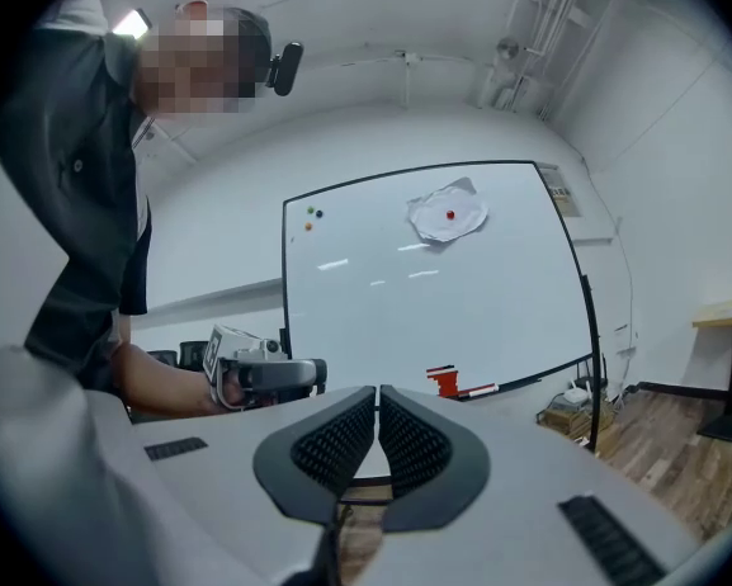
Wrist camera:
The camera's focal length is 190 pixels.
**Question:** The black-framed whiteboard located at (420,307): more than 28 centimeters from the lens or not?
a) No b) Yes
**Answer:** b

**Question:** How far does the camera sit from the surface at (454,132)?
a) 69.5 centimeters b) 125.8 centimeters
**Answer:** b

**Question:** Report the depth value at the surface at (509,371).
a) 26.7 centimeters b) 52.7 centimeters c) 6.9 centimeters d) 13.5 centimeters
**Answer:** b

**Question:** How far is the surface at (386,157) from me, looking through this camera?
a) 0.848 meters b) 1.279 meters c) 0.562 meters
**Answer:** b

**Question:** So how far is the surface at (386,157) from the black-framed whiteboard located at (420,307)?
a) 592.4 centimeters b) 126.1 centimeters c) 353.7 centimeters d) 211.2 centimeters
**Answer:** b

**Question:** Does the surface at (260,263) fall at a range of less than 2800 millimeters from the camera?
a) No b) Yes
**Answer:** b

